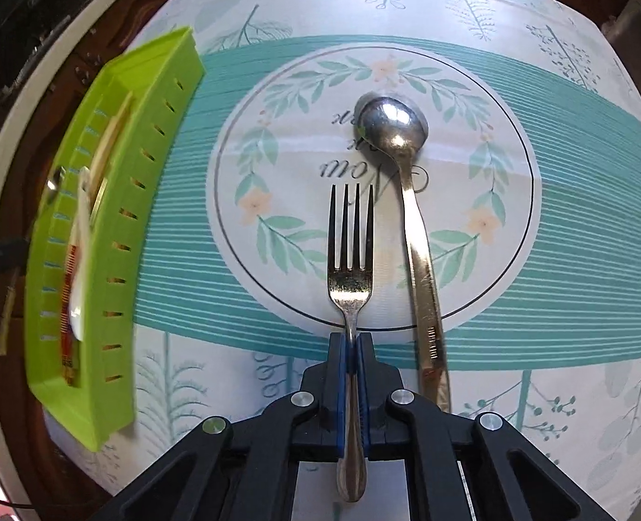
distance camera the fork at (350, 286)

0.135 m

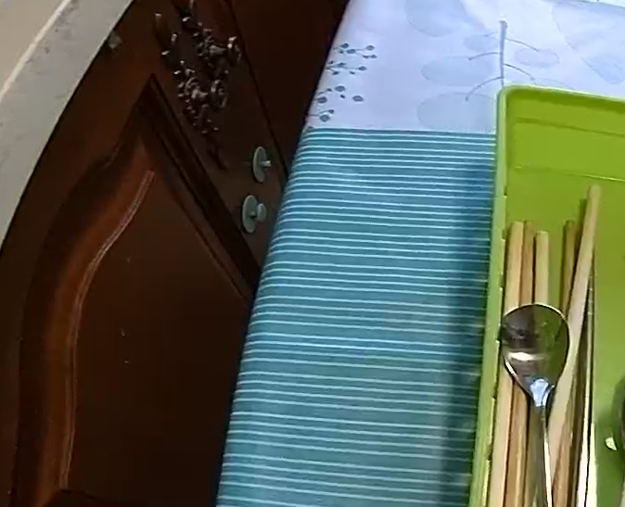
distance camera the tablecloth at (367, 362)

0.218 m

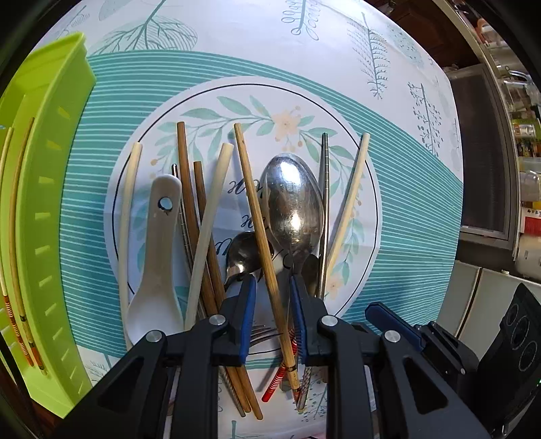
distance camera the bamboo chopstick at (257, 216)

0.112 m

